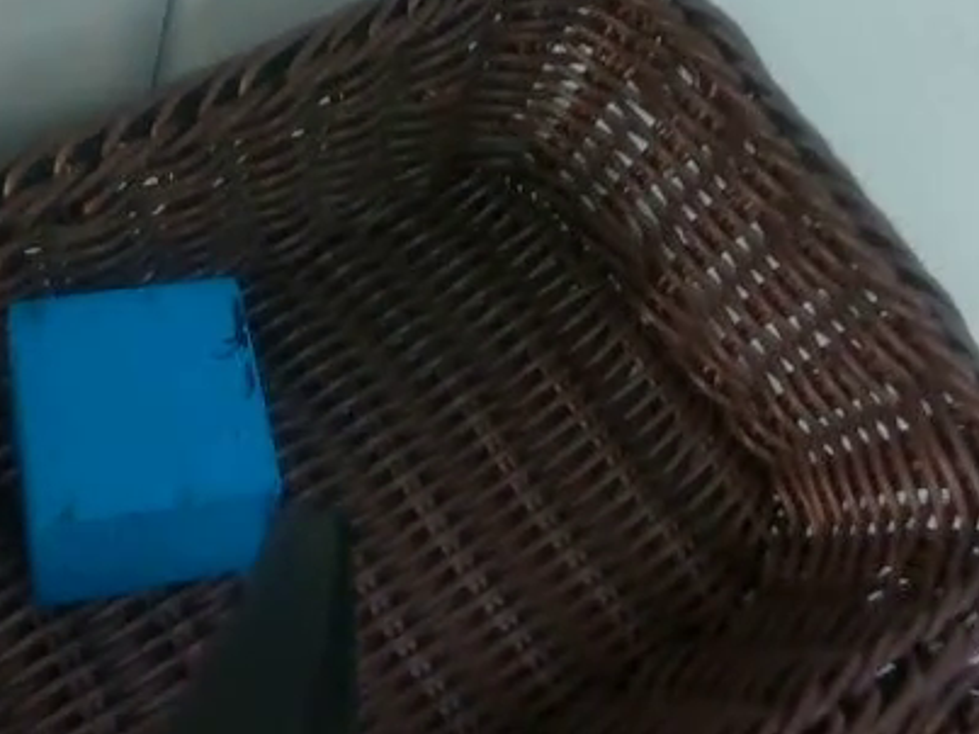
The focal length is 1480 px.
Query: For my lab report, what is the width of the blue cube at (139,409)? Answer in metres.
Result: Maybe 0.050 m.
